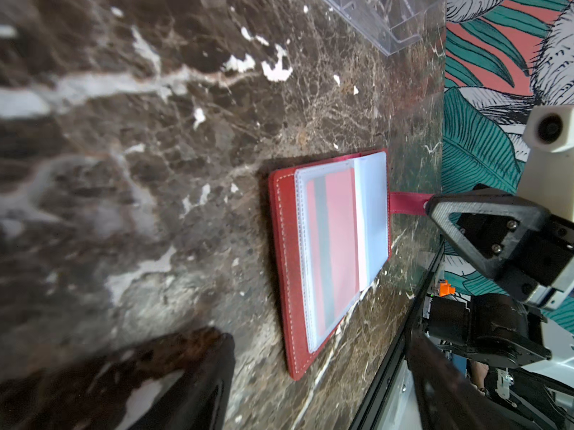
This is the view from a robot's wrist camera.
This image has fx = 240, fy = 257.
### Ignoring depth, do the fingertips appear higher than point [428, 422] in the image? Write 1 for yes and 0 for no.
1

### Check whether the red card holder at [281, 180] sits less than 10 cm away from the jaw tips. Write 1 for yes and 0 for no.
1

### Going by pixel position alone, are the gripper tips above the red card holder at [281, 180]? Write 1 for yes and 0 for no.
0

